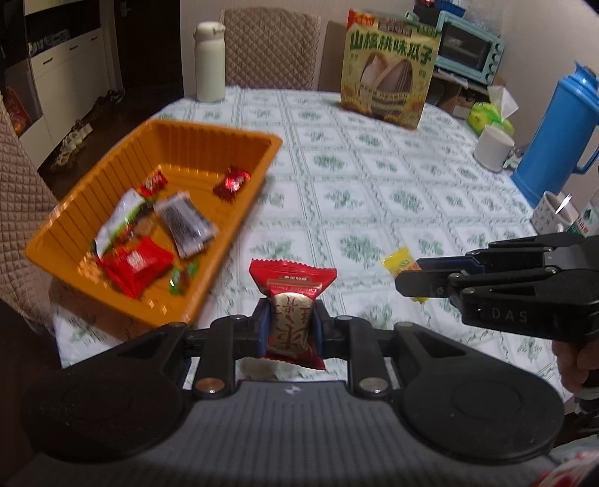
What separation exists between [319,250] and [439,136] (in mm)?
494

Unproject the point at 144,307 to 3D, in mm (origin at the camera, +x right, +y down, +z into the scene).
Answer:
(-107, 51, 178)

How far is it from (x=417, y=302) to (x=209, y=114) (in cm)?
50.0

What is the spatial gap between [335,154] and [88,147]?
2187 mm

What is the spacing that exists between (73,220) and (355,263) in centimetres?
32.8

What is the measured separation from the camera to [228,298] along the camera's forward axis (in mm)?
260

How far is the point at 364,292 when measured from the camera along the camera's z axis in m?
0.279

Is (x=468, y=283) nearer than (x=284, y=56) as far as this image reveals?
Yes

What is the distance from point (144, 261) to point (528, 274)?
0.306 meters

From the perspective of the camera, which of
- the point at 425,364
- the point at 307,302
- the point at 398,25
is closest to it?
the point at 425,364

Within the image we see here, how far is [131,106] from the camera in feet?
7.166

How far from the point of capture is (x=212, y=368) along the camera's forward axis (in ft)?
0.220

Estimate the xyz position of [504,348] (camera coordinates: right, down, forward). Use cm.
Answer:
(25.0, 13.1, 23.9)

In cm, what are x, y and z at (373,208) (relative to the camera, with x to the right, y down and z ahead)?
(11.0, -3.8, 36.6)

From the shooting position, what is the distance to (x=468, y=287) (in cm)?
14.0

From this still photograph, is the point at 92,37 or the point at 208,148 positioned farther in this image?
the point at 92,37

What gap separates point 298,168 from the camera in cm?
40.8

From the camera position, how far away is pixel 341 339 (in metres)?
0.095

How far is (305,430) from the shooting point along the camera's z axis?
46 millimetres

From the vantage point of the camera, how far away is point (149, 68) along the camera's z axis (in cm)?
228.8

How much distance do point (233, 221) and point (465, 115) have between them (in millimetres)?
1416

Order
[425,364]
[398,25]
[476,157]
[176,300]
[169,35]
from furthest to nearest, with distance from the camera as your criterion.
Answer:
[169,35] → [476,157] → [398,25] → [176,300] → [425,364]

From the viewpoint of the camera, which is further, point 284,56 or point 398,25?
point 284,56
